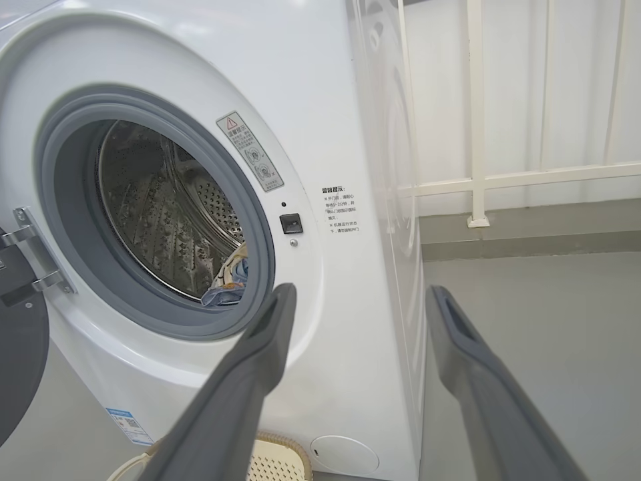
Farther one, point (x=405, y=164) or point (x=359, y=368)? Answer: Point (x=405, y=164)
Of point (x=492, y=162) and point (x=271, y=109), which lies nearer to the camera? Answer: Point (x=271, y=109)
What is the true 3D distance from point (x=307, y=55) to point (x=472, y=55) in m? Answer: Around 0.809 meters
